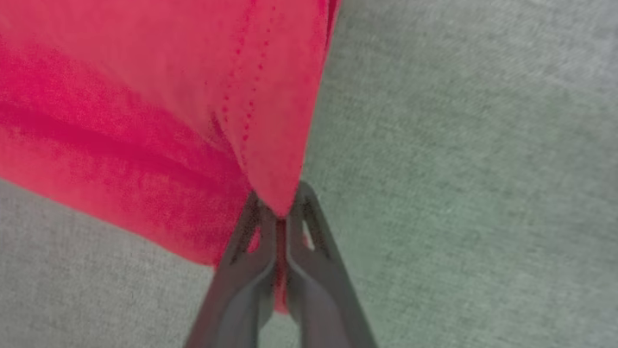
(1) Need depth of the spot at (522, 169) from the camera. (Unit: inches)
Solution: 4.7
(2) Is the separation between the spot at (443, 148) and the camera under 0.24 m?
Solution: yes
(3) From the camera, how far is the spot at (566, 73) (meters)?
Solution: 0.112
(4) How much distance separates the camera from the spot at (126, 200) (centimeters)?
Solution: 12.1
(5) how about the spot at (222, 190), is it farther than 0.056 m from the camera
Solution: yes
